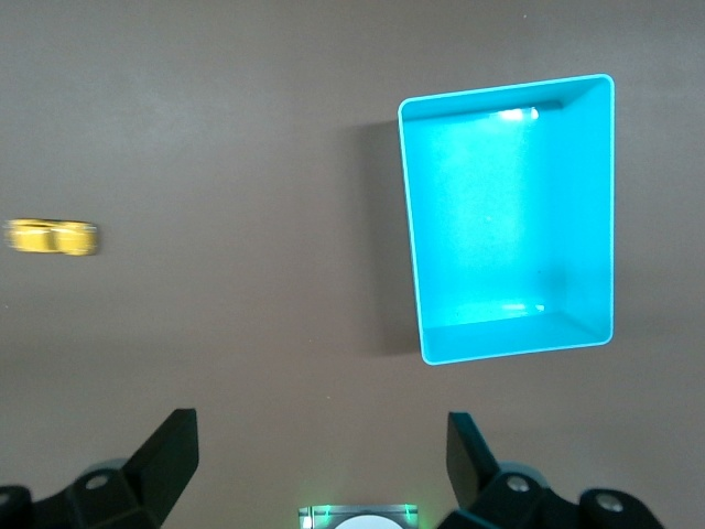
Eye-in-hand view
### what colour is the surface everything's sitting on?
The surface is a brownish grey.

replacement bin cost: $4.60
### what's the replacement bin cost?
$4.60

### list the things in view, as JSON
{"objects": ["toy car", "open bin", "gripper fingers"]}

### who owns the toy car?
can't tell from the photo

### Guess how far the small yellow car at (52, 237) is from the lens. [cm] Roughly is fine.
The small yellow car at (52, 237) sits about 60 cm away.

